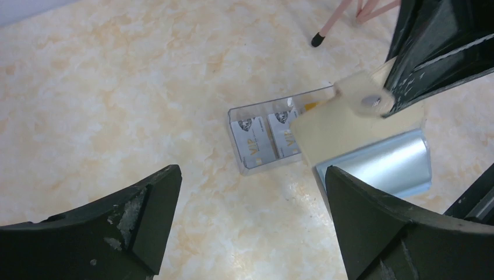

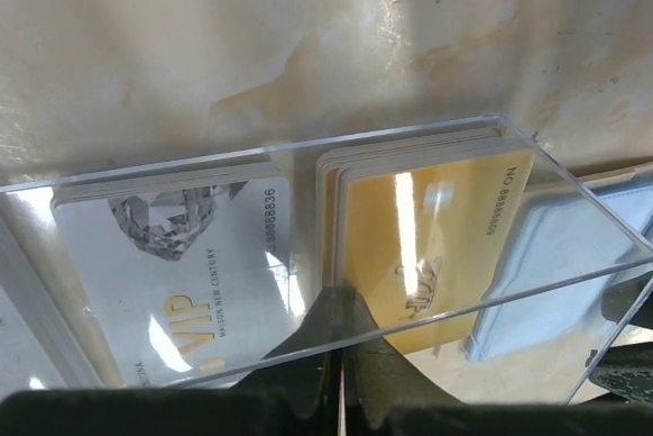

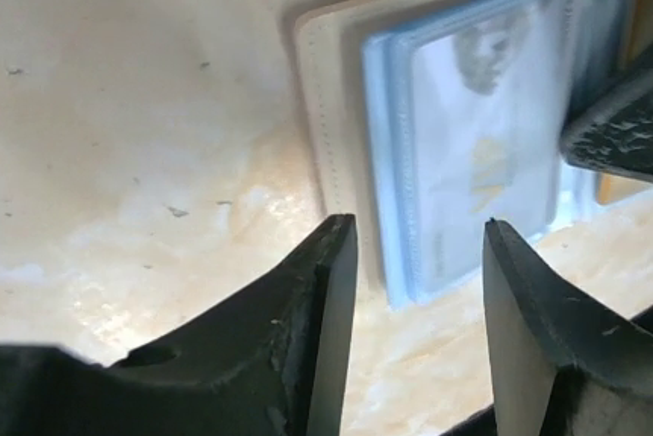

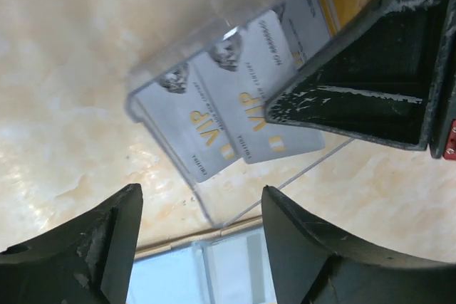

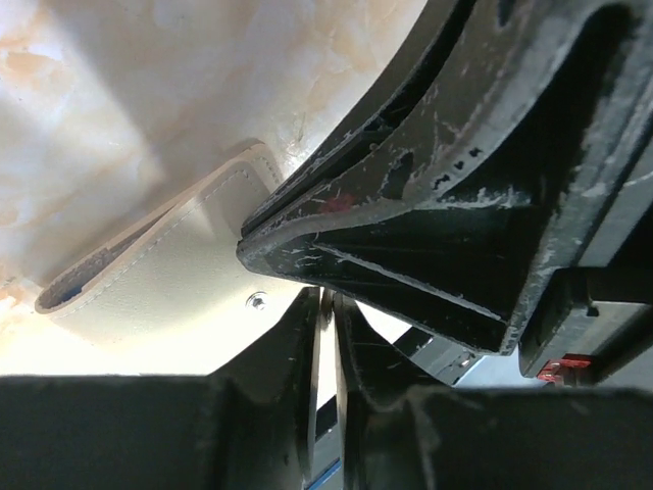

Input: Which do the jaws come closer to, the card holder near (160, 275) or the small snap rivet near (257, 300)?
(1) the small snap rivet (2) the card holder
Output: 1
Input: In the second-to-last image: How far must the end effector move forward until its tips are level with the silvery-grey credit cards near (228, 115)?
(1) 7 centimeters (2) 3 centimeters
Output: 1
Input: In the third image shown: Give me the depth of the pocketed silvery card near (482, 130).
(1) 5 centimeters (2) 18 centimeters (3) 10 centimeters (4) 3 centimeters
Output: 2
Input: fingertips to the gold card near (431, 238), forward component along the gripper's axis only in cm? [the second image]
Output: 1 centimeter
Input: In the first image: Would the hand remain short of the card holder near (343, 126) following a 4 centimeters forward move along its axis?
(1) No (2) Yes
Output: 2
